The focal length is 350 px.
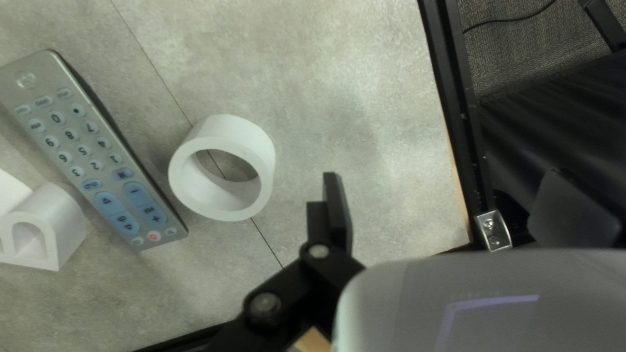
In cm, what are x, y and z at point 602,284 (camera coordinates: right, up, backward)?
(6.4, -2.3, -7.7)

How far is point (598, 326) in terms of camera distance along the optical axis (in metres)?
0.069

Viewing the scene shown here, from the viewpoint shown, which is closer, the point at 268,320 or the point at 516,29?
the point at 268,320

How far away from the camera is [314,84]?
0.772ft

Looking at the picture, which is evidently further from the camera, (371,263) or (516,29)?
(516,29)

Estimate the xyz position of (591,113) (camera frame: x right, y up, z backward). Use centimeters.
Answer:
(64.8, 15.7, -81.0)

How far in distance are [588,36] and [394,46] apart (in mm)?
1175

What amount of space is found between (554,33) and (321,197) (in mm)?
1133

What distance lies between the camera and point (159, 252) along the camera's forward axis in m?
0.303

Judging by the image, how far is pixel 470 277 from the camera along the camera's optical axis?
0.263 ft

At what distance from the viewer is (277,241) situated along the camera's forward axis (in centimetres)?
30.2

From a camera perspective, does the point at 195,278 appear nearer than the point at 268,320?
No

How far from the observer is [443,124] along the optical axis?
0.253 metres

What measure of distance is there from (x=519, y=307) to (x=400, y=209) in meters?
0.219

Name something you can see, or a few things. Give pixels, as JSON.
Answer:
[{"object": "white hollow ring", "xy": [224, 169]}]

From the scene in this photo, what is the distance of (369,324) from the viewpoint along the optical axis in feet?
0.238

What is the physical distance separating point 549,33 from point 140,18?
1.205m

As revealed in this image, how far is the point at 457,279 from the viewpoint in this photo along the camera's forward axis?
3.14 inches
